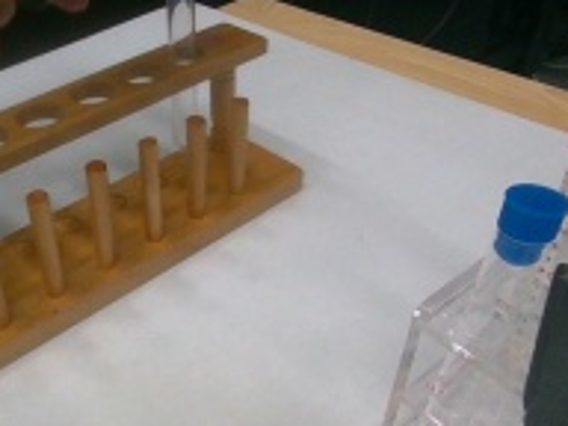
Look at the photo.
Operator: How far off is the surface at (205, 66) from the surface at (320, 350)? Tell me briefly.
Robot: Close to 15.5 cm.
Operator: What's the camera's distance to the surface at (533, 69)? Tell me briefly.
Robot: 175.5 cm or so.
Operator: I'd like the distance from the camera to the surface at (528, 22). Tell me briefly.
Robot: Somewhere near 167.6 cm.
